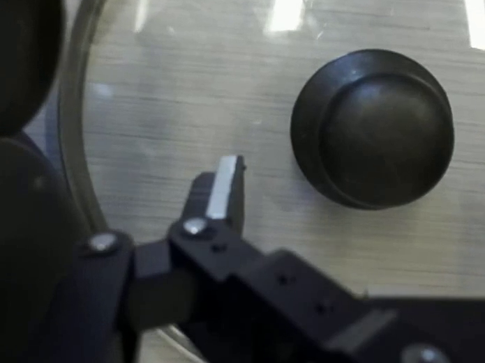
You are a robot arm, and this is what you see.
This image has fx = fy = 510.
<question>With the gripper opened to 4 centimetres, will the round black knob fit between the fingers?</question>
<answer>No</answer>
